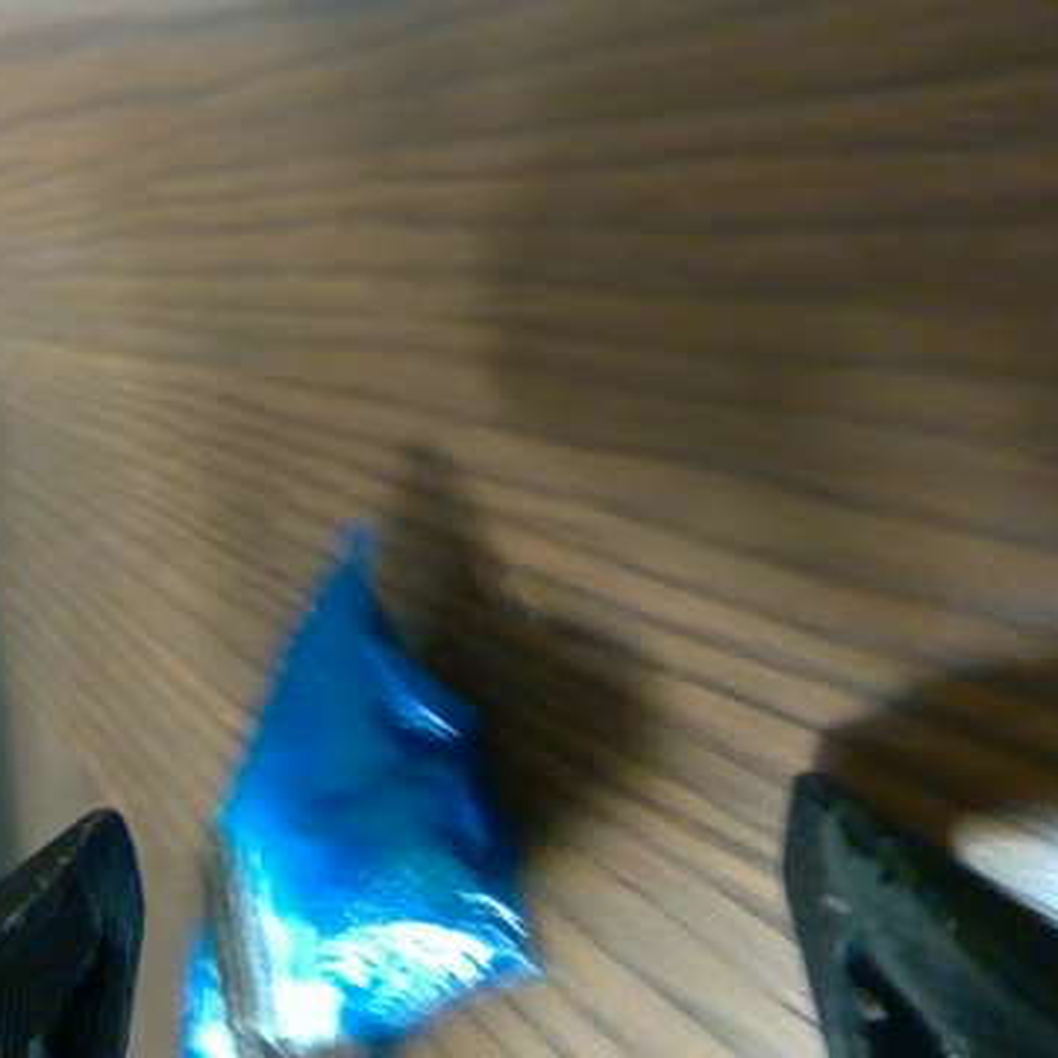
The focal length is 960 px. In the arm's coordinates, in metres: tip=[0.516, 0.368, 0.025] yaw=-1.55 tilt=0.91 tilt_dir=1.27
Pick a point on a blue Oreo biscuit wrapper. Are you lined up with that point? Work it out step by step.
Blue Oreo biscuit wrapper: pixel (365, 924)
Where the gripper would land, going straight down: (634, 793)
Gap right in the picture ≈ -0.015 m
Gap up in the picture ≈ -0.014 m
Picture right, in the arm's axes = (cos(yaw), sin(yaw)) = (cos(-1.55), sin(-1.55)) = (0.021, -1.000)
Picture up, in the arm's axes = (-sin(yaw), cos(yaw)) = (1.000, 0.021)
Move = gap right · picture right + gap up · picture up = -0.015 · (0.021, -1.000) + (-0.014) · (1.000, 0.021) = (-0.014, 0.015) m
New position = tip + move = (0.516, 0.368) + (-0.014, 0.015) = (0.502, 0.383) m
Distance to move = √((-0.014)² + 0.015²) = 0.021 m
Lined up (within 0.02 m)? 0.021 ≥ 0.02, so no
